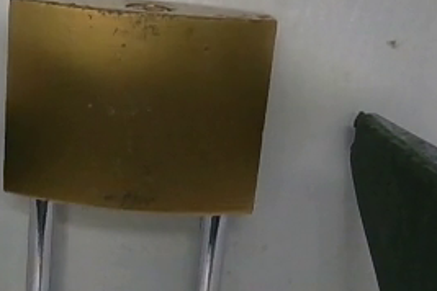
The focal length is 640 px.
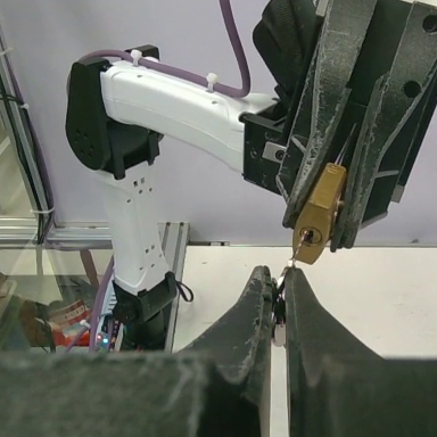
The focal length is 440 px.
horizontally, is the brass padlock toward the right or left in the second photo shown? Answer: Right
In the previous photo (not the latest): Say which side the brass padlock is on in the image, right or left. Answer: Left
